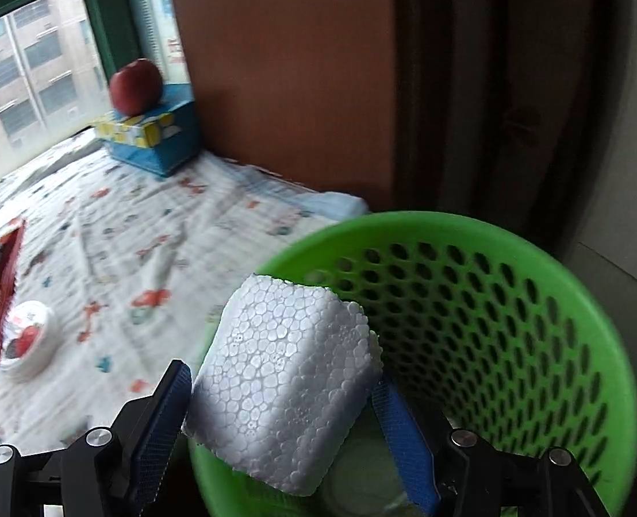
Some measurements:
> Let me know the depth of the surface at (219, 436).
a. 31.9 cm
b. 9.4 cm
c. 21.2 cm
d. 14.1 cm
b.
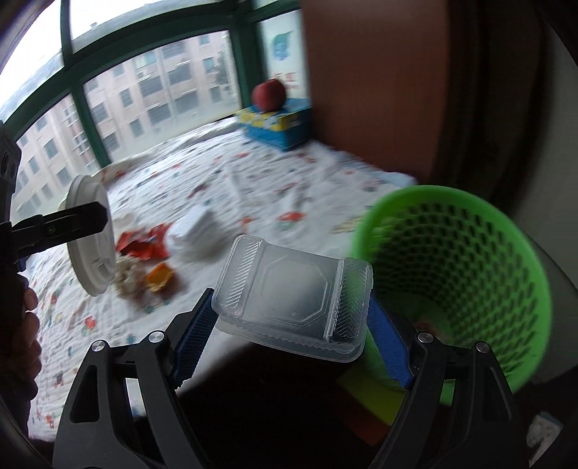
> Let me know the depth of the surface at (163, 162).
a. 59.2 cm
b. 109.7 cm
a.
